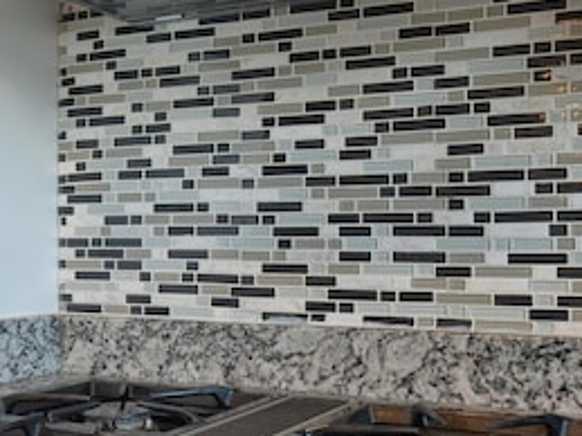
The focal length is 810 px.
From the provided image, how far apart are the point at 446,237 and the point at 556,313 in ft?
0.59

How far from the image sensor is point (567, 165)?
40.8 inches

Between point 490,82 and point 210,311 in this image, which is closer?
point 490,82

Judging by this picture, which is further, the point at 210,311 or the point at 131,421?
the point at 210,311

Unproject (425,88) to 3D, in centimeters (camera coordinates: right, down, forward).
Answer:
(19, -18, 113)

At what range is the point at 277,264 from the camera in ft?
4.06

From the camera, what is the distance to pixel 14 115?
54.2 inches

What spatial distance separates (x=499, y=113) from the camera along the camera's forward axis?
3.55 feet

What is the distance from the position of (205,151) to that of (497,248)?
497 mm

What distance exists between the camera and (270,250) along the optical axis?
1246 mm

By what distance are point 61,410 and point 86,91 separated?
0.57 meters

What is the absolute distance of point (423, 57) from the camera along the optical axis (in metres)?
1.14

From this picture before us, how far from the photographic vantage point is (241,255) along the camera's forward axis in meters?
1.27

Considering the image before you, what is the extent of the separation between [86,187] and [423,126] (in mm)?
620

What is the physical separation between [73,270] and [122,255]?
109mm

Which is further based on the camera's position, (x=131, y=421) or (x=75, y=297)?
(x=75, y=297)

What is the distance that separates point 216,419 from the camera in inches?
41.5

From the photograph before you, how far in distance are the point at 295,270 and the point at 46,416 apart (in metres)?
0.40

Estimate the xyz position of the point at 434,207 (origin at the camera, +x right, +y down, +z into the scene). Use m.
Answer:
(0.20, -0.01, 1.12)

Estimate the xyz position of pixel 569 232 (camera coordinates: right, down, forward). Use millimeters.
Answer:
(363, 19, 1032)

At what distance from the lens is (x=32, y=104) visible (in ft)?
4.64
